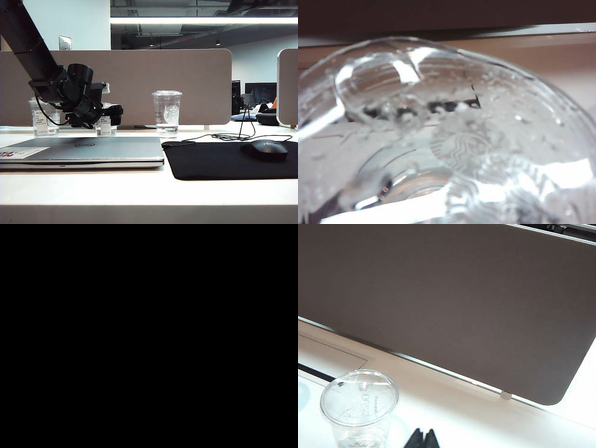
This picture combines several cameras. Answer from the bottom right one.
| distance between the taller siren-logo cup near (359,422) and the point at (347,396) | 4 cm |
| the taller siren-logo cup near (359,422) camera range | 32 cm |
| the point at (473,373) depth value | 57 cm |
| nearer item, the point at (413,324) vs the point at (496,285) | the point at (496,285) |
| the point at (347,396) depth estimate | 34 cm |
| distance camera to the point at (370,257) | 52 cm |
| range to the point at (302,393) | 52 cm |
